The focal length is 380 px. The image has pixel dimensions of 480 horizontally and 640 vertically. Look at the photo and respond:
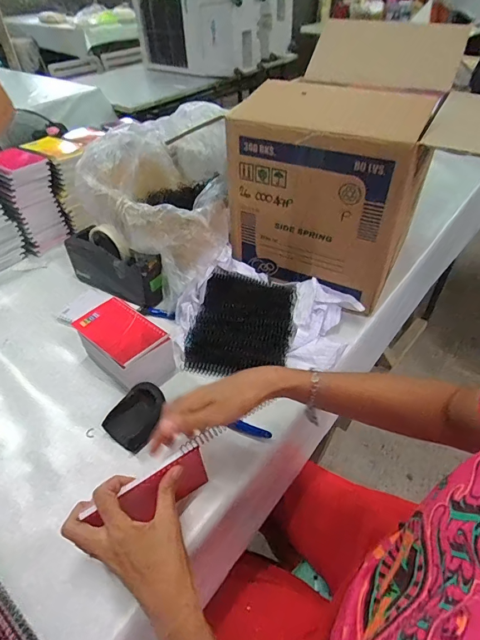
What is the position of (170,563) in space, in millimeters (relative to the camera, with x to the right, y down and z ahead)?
(-63, 222, 351)

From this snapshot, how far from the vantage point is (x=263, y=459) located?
0.49m

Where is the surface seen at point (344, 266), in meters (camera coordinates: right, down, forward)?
(0.171, -0.087, 0.626)

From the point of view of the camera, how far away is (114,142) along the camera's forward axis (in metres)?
0.71

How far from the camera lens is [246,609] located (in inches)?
21.00

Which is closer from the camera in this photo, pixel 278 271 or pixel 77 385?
pixel 77 385

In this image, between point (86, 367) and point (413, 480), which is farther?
point (413, 480)

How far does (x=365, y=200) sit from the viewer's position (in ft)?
1.77

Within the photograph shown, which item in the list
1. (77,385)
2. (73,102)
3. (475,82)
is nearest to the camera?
(77,385)

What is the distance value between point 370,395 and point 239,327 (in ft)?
0.88

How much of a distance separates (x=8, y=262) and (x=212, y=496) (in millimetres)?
653

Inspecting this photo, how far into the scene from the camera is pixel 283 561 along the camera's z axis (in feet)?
2.41

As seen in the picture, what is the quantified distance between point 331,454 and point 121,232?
995 mm

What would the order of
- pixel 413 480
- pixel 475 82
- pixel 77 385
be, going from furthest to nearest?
pixel 475 82
pixel 413 480
pixel 77 385

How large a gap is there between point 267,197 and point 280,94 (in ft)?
0.61

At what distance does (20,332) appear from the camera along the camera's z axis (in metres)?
0.66

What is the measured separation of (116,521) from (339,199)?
0.49 meters

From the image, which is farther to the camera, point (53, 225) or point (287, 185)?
point (53, 225)

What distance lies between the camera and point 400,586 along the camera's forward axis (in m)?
0.32

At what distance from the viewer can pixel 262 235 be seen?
672mm

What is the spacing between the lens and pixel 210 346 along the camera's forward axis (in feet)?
1.98

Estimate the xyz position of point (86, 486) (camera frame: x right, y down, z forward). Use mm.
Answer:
(-188, 203, 469)

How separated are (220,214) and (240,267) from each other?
104mm
